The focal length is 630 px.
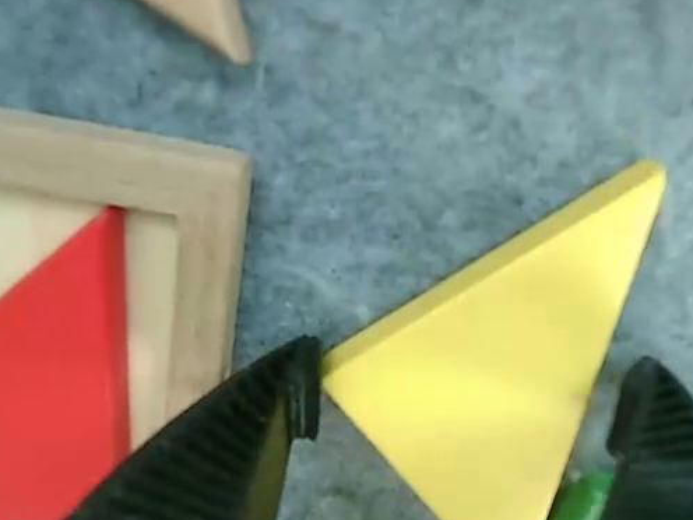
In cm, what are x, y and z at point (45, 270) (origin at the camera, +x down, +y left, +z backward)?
(0.2, 5.2, -11.1)

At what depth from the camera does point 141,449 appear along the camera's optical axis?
0.301ft

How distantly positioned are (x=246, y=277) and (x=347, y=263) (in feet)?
0.064

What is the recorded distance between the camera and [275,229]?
0.379 ft

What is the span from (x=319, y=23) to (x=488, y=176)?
3.8cm

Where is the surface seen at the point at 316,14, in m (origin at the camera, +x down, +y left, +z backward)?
(-0.039, 0.005, -0.100)

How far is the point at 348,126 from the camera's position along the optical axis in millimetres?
107

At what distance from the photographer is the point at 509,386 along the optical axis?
11.5 centimetres

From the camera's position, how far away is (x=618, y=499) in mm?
84

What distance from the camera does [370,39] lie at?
10.1 cm

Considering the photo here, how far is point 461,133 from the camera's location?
0.106m

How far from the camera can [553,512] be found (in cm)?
13.3

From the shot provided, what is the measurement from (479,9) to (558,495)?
0.322 ft

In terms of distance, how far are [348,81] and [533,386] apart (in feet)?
0.208

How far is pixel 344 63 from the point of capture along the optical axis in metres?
0.103

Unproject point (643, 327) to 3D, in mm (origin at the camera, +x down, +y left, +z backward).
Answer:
(13, -56, -118)

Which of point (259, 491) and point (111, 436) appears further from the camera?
point (111, 436)

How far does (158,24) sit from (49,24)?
1.8 cm

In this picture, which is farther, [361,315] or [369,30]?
[361,315]

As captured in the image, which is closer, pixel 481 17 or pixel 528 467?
pixel 481 17
